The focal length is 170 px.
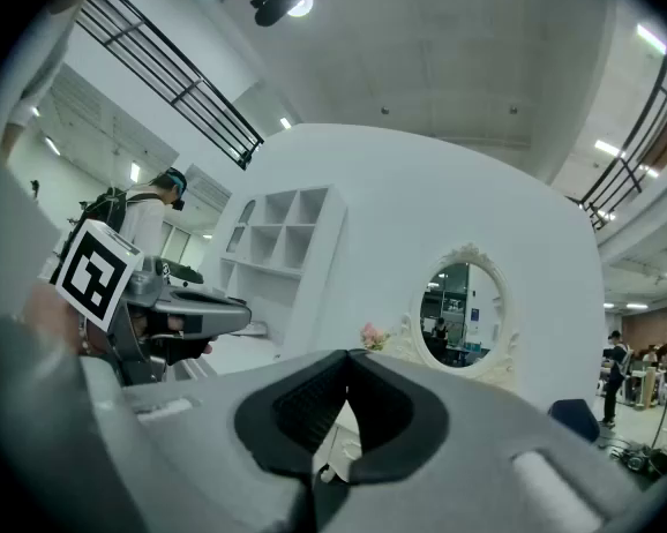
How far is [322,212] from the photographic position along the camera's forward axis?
1072 mm

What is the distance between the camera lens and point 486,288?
0.796 metres

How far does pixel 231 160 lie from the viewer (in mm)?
2480

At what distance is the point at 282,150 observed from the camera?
2247 millimetres

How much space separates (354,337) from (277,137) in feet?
10.739

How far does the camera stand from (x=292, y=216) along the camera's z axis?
47.86 inches

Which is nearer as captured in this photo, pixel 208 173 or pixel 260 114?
pixel 208 173

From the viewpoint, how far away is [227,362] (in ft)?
2.344

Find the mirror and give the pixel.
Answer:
[463, 309]

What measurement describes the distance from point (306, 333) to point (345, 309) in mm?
289

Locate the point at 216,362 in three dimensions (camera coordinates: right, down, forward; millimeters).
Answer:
(-539, 439, 668)

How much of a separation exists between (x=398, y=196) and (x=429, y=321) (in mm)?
880

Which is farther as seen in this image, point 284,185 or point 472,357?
point 284,185

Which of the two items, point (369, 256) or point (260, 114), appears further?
point (260, 114)

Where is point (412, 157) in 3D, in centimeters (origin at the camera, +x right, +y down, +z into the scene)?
(65.7, -92.4, 123.1)

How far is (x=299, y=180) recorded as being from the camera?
1.746 metres

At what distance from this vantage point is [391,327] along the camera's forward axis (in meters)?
0.921

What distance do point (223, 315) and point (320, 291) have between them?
3.222 ft
